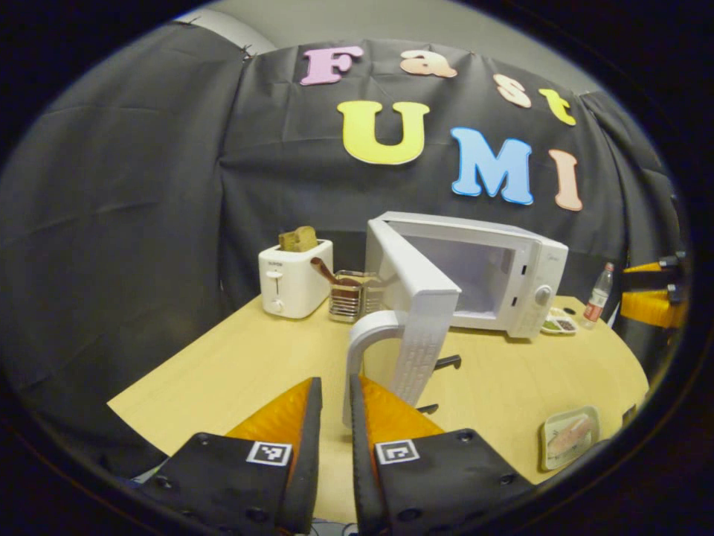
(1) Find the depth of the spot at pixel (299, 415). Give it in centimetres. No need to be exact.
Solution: Measured from the camera, the spot at pixel (299, 415) is 9 cm away.
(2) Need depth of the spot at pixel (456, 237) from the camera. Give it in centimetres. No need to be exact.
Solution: From the viewpoint of this photo, the spot at pixel (456, 237) is 43 cm away.
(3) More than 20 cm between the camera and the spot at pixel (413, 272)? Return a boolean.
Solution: False
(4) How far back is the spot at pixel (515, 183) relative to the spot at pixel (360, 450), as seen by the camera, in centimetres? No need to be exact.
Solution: The spot at pixel (515, 183) is farther from the camera than the spot at pixel (360, 450) by 68 cm.
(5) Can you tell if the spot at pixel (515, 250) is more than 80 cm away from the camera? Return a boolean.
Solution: False
